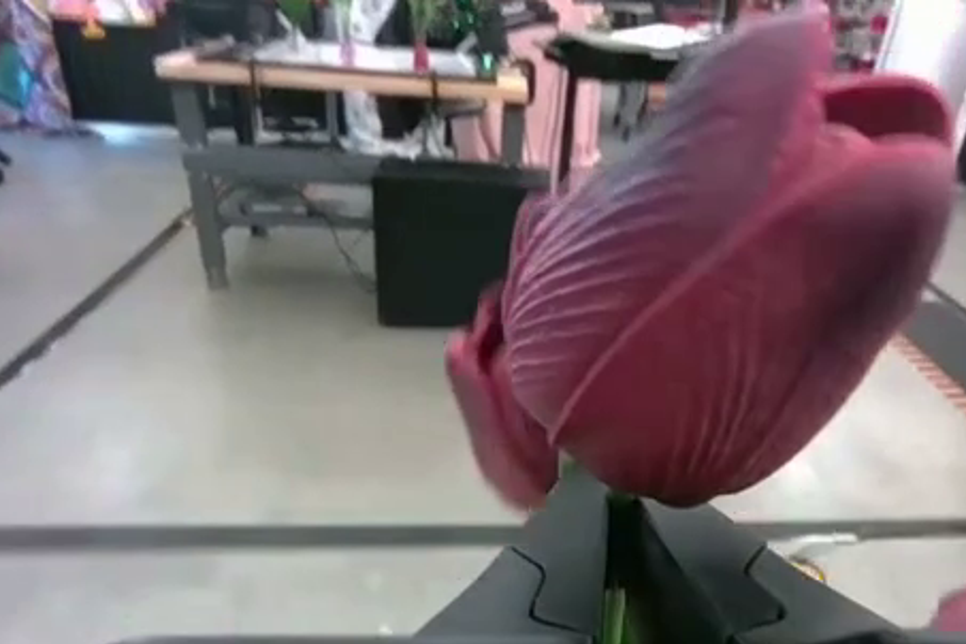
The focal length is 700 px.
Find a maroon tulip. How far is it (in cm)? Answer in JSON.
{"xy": [713, 299], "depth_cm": 7.1}
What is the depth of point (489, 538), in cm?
172.1
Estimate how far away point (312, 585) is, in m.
1.541
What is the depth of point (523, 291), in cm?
8.4
